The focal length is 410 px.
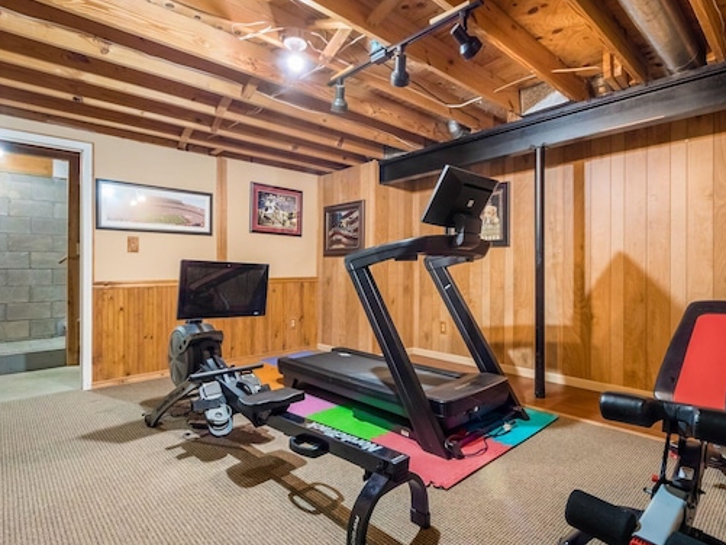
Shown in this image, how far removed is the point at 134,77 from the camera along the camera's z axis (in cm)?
311

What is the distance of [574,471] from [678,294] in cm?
179

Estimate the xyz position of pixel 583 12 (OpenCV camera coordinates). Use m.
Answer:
(1.12, -1.31, 2.00)

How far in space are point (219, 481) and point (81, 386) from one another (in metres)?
2.60

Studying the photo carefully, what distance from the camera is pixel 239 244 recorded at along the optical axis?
497 cm

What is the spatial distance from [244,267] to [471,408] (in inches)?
75.5

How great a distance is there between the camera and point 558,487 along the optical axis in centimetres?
192

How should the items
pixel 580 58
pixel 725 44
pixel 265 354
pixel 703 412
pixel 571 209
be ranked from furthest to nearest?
pixel 265 354, pixel 571 209, pixel 580 58, pixel 725 44, pixel 703 412

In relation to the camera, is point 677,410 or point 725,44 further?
point 725,44

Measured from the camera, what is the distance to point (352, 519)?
4.88ft

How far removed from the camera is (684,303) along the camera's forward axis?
2.88 meters

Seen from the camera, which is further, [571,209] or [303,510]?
[571,209]

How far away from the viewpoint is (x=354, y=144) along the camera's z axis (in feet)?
14.8

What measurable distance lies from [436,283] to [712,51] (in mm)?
2341

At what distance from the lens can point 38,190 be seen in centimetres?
582

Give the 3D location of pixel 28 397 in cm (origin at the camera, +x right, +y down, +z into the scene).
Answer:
(-282, 107, 368)

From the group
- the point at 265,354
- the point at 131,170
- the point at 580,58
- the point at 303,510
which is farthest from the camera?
the point at 265,354

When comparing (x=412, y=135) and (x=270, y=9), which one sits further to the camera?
(x=412, y=135)

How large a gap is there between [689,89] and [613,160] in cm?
80

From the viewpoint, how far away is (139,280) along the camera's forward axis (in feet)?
14.1

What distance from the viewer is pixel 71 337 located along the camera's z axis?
5.11 metres

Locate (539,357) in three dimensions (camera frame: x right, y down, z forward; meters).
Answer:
(1.49, 0.71, 3.27)

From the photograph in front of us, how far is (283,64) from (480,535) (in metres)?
2.99
